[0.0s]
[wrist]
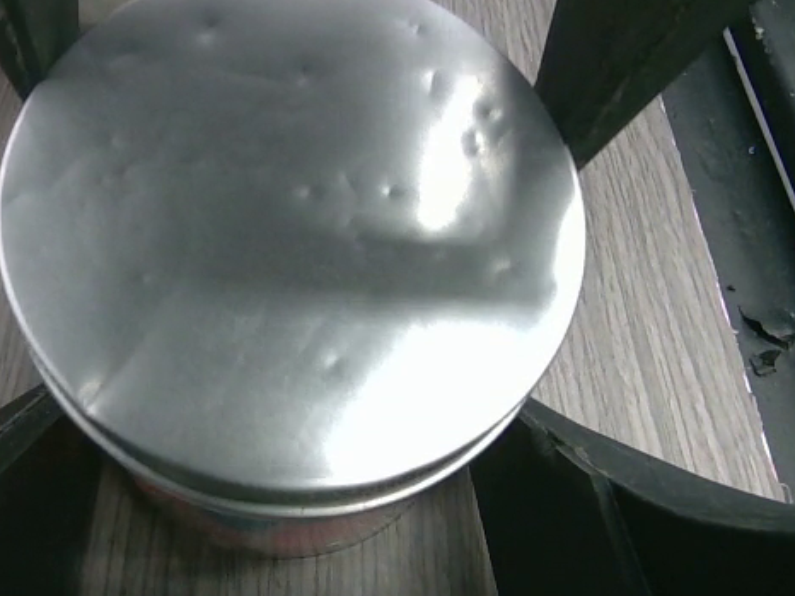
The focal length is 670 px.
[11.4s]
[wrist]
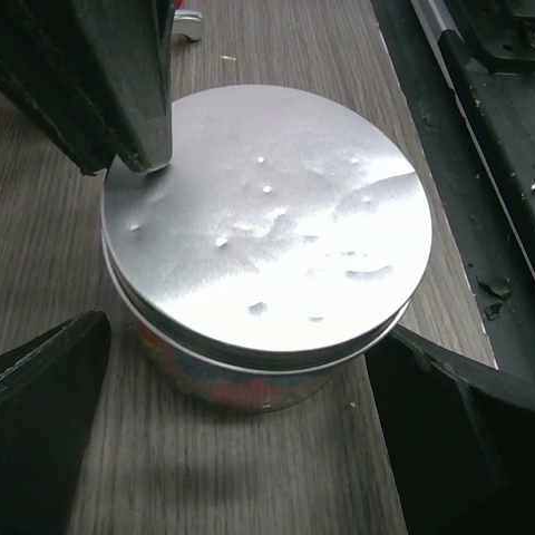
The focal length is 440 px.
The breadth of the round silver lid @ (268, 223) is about 8 centimeters.
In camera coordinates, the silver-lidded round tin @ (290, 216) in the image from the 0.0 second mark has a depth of 9 centimeters.
